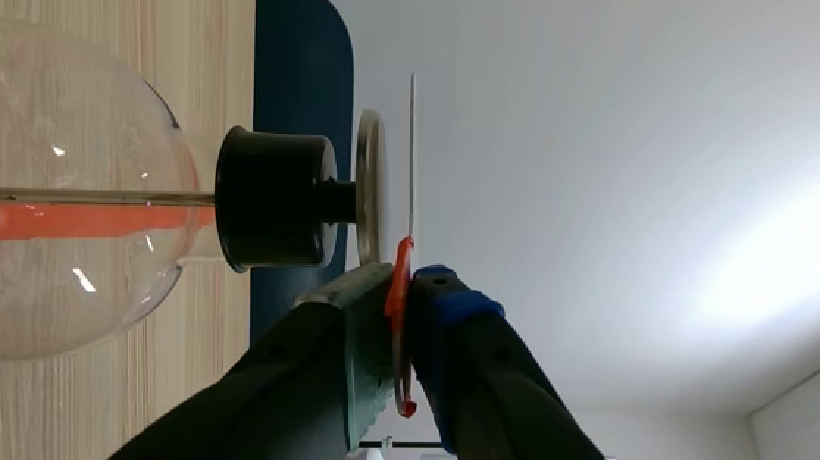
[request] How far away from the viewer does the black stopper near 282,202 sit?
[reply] 14.5 centimetres
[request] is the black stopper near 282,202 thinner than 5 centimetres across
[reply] yes
